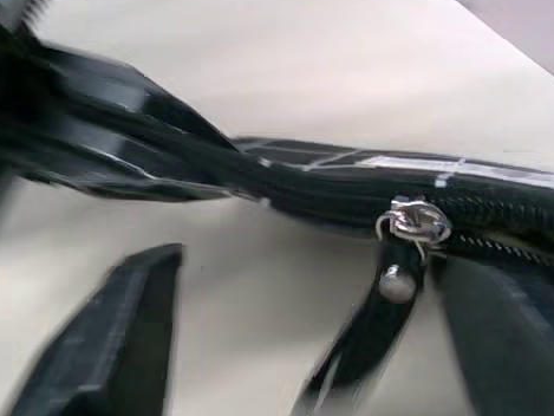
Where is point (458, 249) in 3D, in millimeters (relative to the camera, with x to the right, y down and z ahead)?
(38, 9, 98)

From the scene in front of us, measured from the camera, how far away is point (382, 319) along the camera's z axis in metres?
0.099

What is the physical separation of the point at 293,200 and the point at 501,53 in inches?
9.43

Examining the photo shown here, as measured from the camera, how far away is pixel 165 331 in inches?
3.37

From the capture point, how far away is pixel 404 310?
0.099 m

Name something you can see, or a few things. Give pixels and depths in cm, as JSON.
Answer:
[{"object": "zipper slider", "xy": [415, 222], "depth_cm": 9.8}]

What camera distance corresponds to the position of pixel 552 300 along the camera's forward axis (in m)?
0.072

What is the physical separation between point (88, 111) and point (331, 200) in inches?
2.92

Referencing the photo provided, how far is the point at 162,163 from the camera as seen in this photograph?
125mm

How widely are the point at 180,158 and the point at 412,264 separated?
0.217ft

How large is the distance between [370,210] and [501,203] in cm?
2.7

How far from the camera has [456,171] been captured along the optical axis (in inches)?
4.17

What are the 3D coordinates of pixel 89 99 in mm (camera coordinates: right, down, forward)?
(-53, -30, 129)

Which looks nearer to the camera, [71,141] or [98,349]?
[98,349]

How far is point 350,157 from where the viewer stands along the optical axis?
0.121 metres

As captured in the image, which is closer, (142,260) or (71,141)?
(142,260)

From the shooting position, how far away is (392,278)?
9.5 centimetres
